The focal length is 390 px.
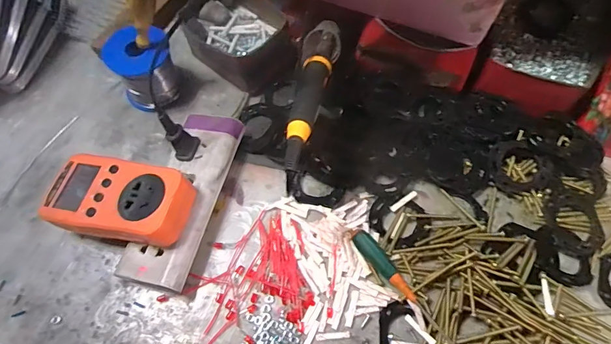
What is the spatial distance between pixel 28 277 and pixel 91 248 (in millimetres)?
56

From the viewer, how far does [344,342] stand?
329mm

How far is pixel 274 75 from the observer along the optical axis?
43.1 centimetres

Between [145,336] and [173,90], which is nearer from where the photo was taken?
[145,336]

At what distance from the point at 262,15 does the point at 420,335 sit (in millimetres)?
375

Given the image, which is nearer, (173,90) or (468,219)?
(468,219)

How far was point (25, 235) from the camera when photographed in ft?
1.197

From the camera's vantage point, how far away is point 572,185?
0.387 m

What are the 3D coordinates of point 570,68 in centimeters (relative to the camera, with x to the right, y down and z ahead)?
(27.5, -10.8, 40.5)

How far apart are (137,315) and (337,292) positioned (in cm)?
17.3

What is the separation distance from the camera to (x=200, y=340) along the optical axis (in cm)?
32.7

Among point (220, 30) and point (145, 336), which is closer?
point (145, 336)

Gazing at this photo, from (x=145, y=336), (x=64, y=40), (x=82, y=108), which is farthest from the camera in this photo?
(x=64, y=40)

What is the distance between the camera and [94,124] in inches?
16.44

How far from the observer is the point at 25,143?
1.313 ft

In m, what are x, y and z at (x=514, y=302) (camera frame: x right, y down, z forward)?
(0.175, 0.109, 0.326)

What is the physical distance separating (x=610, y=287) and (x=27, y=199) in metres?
0.548

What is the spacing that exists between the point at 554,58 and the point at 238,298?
0.403 meters

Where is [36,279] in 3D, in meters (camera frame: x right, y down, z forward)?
(-0.239, 0.095, 0.348)

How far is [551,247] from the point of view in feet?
1.168

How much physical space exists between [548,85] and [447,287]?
22.7 cm

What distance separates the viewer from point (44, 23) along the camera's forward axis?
1.470 feet

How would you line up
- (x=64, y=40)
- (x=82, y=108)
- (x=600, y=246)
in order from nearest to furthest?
(x=600, y=246) → (x=82, y=108) → (x=64, y=40)
